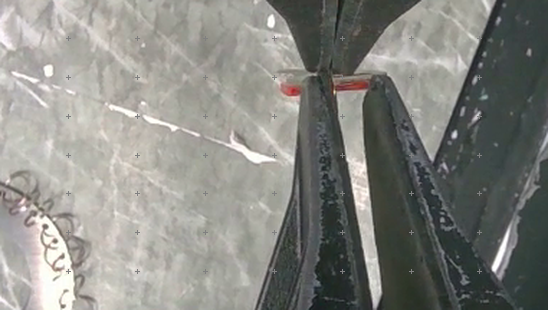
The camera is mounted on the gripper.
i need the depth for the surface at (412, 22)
Approximately 40.0 cm.
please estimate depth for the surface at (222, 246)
Approximately 42.3 cm.
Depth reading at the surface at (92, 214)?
Approximately 41.5 cm.
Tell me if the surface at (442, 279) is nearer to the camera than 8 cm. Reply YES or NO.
NO.
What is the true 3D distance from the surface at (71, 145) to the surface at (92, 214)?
Approximately 4.7 cm.
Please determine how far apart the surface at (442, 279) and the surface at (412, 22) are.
Approximately 31.2 cm.
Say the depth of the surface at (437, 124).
Approximately 41.3 cm.
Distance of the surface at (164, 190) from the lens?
Approximately 41.4 cm.
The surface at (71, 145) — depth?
Approximately 40.7 cm.
